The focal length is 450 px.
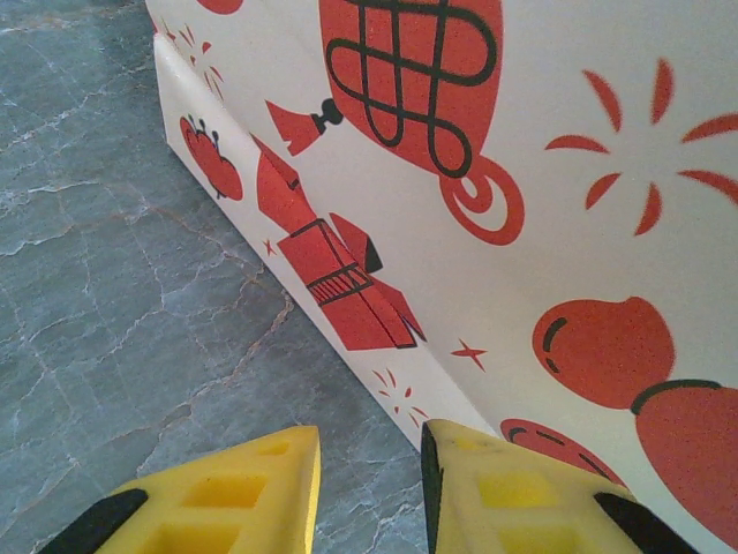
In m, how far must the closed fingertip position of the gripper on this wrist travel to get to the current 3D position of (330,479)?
0.077

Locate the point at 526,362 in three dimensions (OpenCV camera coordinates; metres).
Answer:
(0.033, 0.017, 0.093)

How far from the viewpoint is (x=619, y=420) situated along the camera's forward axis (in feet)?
0.269

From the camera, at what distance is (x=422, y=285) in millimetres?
107

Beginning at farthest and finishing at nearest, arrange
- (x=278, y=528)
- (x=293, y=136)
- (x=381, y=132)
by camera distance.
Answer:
(x=293, y=136)
(x=381, y=132)
(x=278, y=528)

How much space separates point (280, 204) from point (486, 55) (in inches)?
3.51

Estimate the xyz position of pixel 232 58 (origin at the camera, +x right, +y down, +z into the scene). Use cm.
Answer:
(-3.3, -5.6, 11.4)

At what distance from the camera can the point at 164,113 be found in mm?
172

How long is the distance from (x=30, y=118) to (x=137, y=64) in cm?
5.1

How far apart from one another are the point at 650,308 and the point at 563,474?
0.091 feet

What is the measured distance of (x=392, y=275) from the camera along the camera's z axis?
4.50 inches

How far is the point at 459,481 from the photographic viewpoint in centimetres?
6.6

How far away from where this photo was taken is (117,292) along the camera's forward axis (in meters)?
0.164

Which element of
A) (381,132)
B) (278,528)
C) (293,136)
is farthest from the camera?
(293,136)

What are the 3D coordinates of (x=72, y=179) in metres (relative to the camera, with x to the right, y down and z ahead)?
(-0.114, -0.038, 0.175)

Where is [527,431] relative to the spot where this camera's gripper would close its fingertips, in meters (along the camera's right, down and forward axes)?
(0.037, 0.001, 0.012)

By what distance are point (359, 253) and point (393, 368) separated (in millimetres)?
45

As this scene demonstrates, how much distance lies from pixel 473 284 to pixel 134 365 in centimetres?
12.4

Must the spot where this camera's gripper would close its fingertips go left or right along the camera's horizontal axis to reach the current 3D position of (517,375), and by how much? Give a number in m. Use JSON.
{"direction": "right", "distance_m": 0.032}

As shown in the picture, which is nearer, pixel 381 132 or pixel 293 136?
pixel 381 132

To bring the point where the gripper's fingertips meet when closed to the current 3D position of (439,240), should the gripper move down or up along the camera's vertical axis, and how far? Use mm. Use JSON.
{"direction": "up", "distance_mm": 42}

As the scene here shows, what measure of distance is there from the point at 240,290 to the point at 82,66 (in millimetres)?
123

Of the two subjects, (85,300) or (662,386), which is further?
(85,300)

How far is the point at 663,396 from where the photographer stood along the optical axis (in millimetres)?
72

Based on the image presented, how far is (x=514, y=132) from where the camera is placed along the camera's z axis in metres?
0.066

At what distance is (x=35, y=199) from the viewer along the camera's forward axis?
0.554ft
